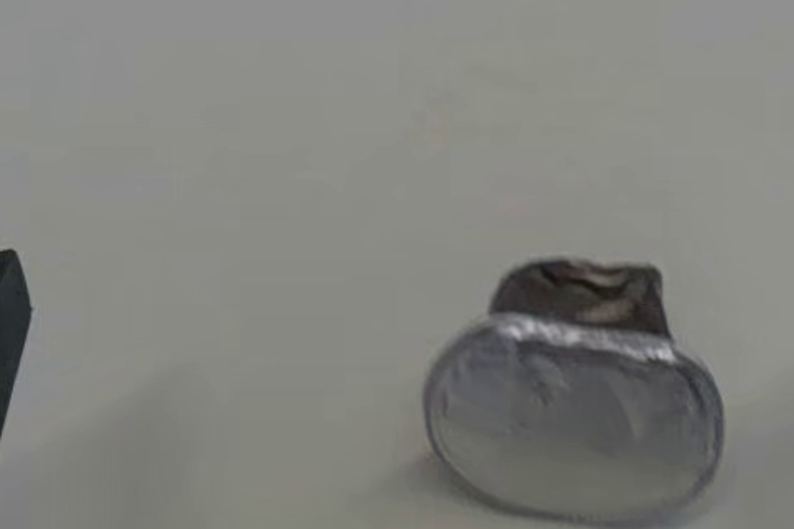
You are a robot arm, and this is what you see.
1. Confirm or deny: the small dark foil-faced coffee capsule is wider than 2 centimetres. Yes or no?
yes
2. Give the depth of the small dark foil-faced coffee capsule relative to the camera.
around 12.7 centimetres
